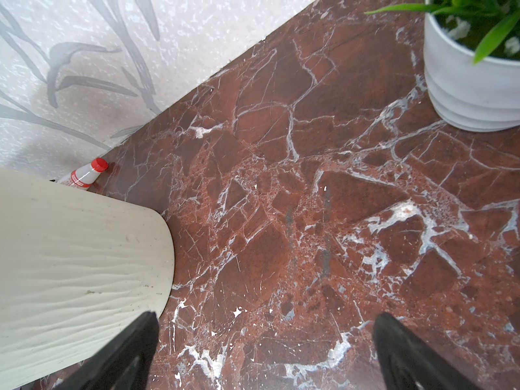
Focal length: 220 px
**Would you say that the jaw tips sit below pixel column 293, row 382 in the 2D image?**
No.

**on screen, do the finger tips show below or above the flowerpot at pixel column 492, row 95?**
Below.

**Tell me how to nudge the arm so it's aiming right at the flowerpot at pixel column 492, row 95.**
0.155m right, 0.079m up.

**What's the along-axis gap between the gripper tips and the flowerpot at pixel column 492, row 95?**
0.100m.

